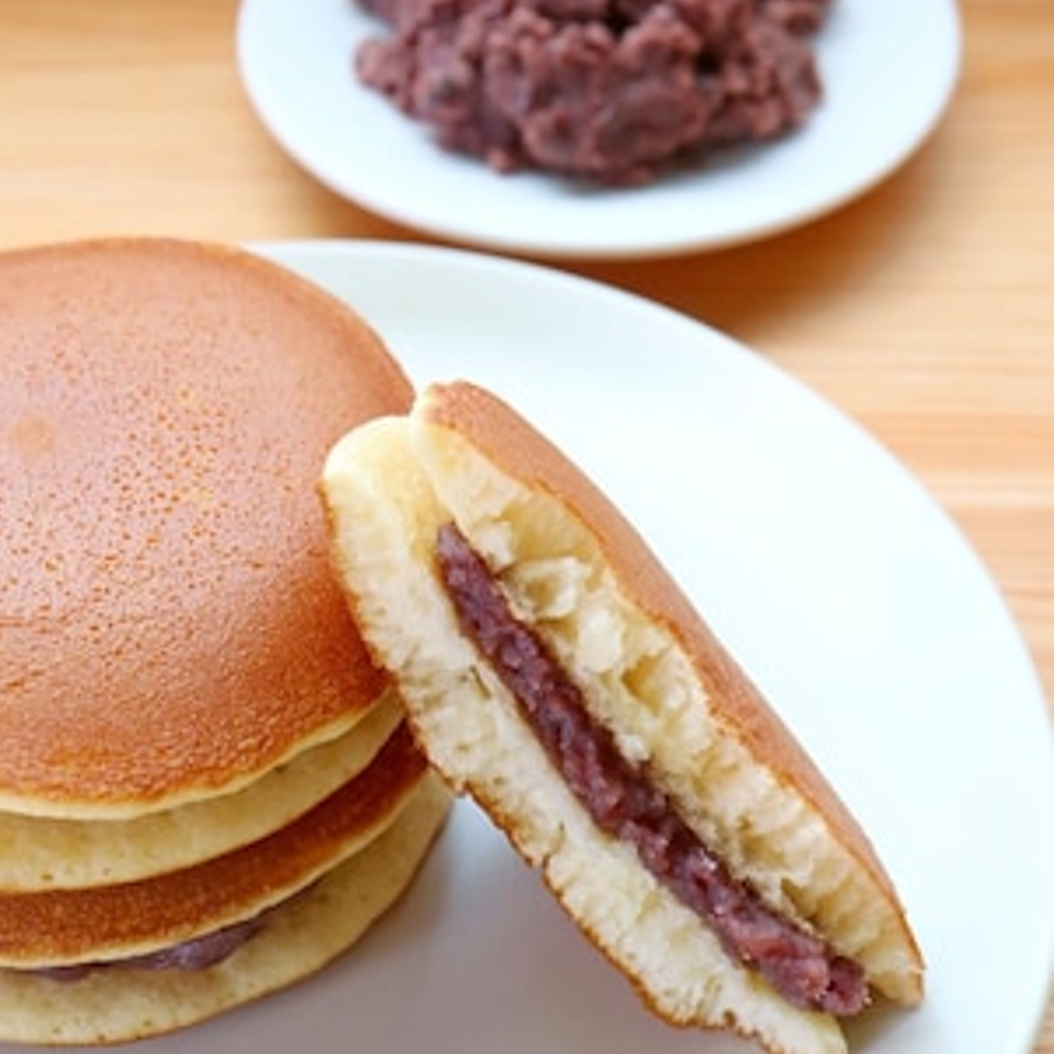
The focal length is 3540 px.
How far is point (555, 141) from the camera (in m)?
0.55
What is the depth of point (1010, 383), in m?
0.52
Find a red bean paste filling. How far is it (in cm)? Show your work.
Location: (642, 800)
Edge pixels: (439, 534), (838, 1017)
Size in pixels = √((838 − 439)² + (1017 − 534)²) = 626 px
Physical size ≈ 7.2 cm
Depth = focal length × physical size / size in pixels = 3540 × 7.2 / 626 = 40.7 cm
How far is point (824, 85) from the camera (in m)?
0.57
